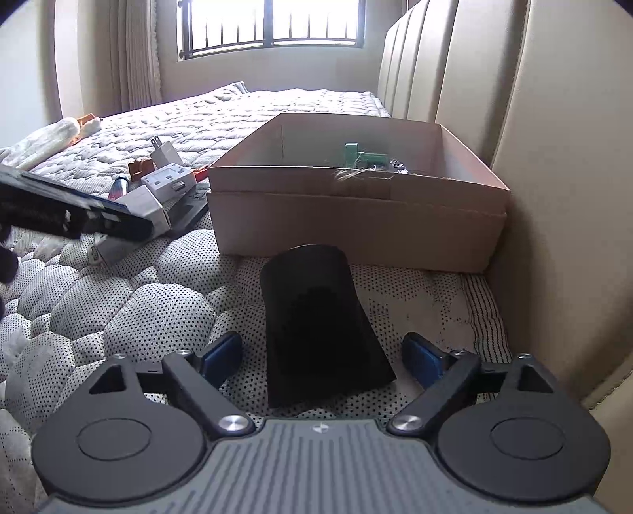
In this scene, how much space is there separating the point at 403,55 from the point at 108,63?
2398mm

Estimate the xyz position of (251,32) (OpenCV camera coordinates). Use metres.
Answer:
(-0.503, -1.704, 1.600)

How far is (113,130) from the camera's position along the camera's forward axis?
743 millimetres

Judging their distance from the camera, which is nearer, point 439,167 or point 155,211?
point 155,211

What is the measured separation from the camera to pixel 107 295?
171 mm

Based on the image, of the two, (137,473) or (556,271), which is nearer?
(137,473)

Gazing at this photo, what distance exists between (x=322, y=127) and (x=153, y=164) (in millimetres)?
233

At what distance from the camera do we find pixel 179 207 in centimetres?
26.1

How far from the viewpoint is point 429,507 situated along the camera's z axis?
3.3cm

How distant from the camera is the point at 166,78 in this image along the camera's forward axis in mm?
1761

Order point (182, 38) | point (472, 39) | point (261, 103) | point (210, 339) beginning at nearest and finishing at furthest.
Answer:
point (210, 339), point (472, 39), point (261, 103), point (182, 38)

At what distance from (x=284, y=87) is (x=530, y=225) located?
2.143m

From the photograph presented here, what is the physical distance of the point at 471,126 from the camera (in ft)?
0.759

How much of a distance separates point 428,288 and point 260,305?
112 mm

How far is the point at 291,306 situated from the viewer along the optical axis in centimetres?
11.4

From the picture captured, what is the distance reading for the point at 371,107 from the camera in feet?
2.530

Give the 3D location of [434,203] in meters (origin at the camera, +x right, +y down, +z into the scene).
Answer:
(0.069, -0.038, 0.167)

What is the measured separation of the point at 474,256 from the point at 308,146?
0.778ft

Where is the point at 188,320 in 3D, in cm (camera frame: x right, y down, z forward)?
(-8.0, 3.3, 16.4)

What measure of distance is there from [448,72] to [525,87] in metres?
0.191

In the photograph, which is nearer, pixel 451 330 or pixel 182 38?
pixel 451 330

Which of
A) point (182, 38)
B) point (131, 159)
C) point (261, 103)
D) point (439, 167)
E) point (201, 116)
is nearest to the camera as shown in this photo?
point (439, 167)

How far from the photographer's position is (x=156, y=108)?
1030 mm
